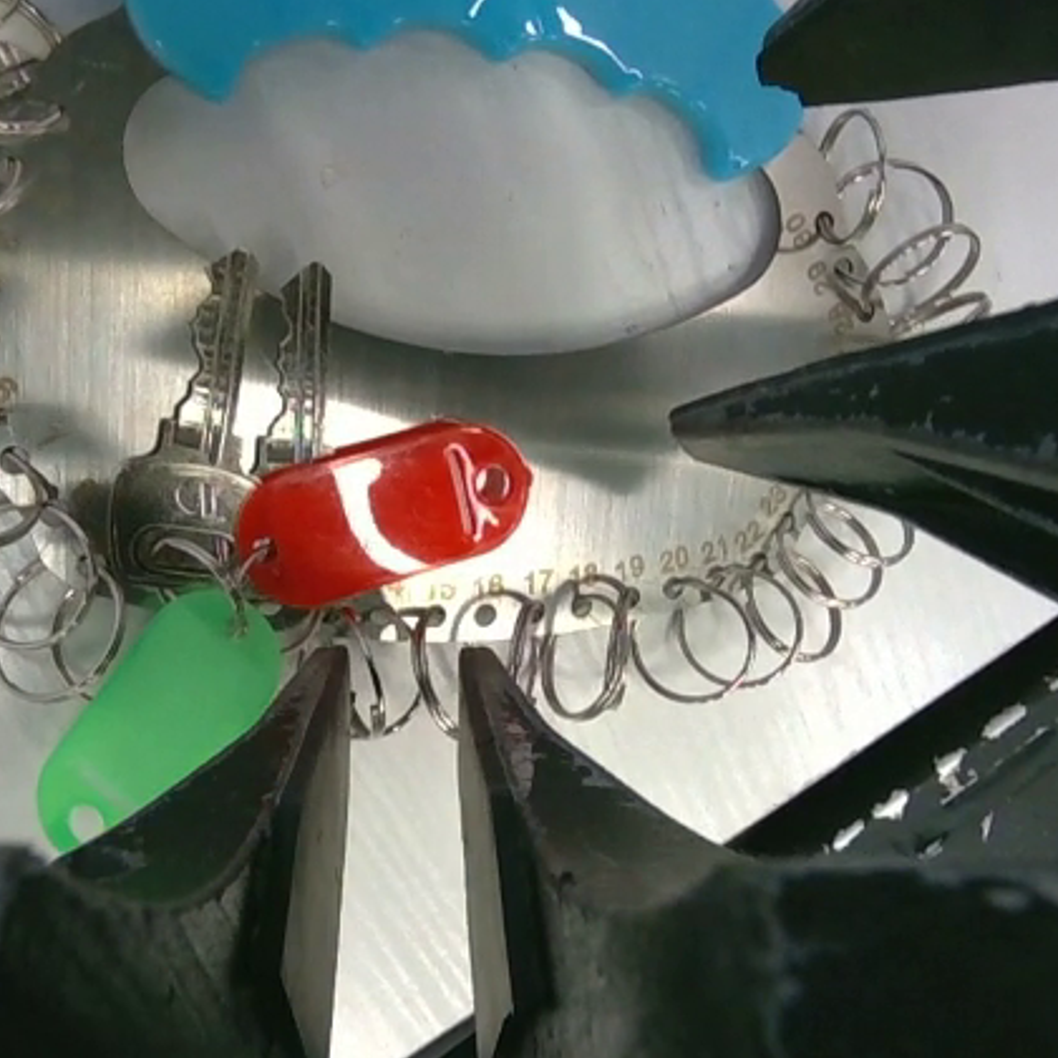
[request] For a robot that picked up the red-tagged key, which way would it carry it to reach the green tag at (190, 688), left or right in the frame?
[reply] Left.
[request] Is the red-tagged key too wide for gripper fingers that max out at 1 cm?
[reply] Yes.
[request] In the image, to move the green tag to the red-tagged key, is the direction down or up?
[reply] Up.
